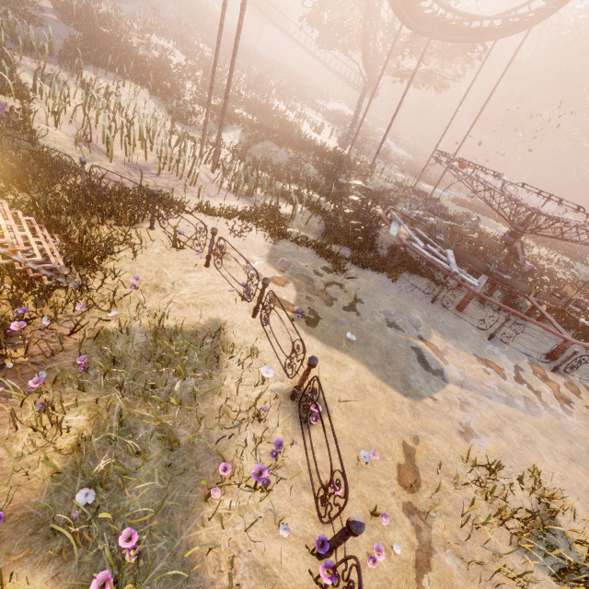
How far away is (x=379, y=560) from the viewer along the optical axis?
11.3 ft

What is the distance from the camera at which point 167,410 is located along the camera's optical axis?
4117 millimetres

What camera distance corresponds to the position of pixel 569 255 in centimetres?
2541

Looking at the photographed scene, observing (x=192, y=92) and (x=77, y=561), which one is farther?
(x=192, y=92)

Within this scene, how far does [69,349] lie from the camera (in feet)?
15.0

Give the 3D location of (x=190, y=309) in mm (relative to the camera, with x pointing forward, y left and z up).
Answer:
(5816, 2045, -300)

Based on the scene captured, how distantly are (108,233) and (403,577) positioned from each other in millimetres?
7994

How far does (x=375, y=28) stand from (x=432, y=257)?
71.4ft

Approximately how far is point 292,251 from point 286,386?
17.6 ft

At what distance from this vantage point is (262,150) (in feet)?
65.0

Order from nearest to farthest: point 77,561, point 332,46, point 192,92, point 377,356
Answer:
point 77,561
point 377,356
point 192,92
point 332,46

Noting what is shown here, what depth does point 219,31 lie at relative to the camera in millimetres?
11375

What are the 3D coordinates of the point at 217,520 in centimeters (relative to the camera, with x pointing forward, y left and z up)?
(323, 84, -248)

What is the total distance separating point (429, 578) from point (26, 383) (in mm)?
5672

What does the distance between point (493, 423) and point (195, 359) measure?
606 centimetres

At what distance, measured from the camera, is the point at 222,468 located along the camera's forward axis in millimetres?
3420

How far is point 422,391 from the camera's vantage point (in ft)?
20.3

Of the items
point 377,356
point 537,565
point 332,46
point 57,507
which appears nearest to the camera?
point 57,507

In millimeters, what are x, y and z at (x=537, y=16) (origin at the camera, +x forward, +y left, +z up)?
(17266, -14217, 16321)

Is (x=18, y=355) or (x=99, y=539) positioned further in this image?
(x=18, y=355)

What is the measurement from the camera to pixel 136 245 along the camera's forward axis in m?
6.96

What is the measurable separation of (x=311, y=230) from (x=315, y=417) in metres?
9.43

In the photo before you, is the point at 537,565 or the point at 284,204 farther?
the point at 284,204
